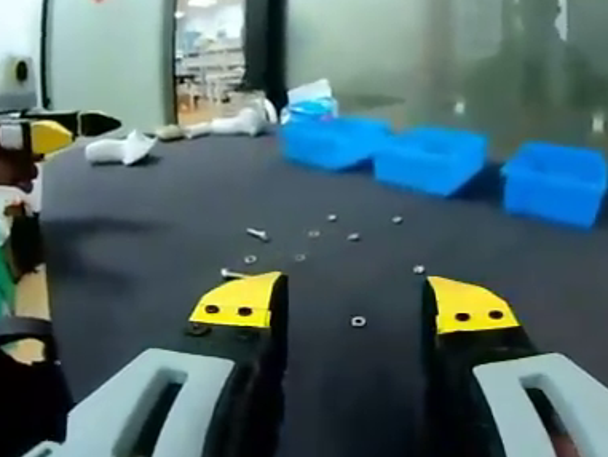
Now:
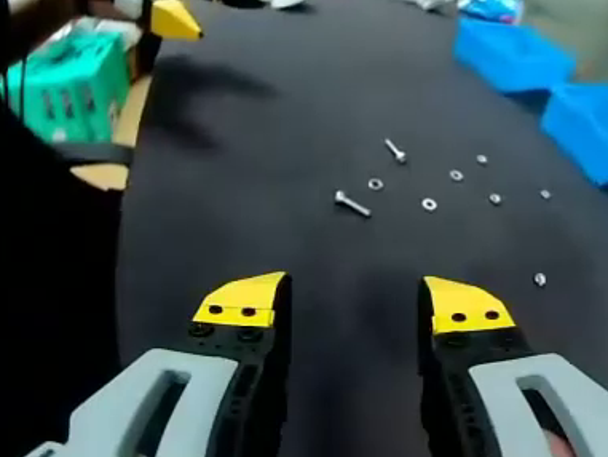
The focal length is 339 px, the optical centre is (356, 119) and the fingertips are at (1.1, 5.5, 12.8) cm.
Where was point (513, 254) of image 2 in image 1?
[389, 265]
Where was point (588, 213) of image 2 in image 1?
[443, 217]
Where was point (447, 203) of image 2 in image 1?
[314, 253]
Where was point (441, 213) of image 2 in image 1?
[311, 260]
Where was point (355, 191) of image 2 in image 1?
[236, 267]
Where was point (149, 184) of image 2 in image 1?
[74, 323]
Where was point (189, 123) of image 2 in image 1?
[87, 264]
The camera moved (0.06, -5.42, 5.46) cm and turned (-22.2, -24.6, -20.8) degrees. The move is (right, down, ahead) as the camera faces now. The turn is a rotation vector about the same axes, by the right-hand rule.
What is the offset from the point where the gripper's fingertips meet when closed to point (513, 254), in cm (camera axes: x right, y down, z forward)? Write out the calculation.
Same point in image 1: (389, 265)
Lens distortion: too large to triangulate
Depth ≈ 20.4 cm
Right of the camera ≈ 10.8 cm
Down from the camera ≈ 9.4 cm
Offset = (right, down, depth) − fingertips = (10.8, 9.4, 20.4) − (1.1, 5.5, 12.8) = (9.7, 3.9, 7.6) cm
Would closing now pinch that exact spot? no
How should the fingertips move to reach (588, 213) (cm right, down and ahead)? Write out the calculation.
Same point in image 1: (443, 217)
Lens distortion: too large to triangulate
Depth ≈ 24.7 cm
Right of the camera ≈ 21.0 cm
Down from the camera ≈ 8.5 cm
Offset = (right, down, depth) − fingertips = (21.0, 8.5, 24.7) − (1.1, 5.5, 12.8) = (19.9, 3.0, 11.9) cm
Would closing now pinch that exact spot? no
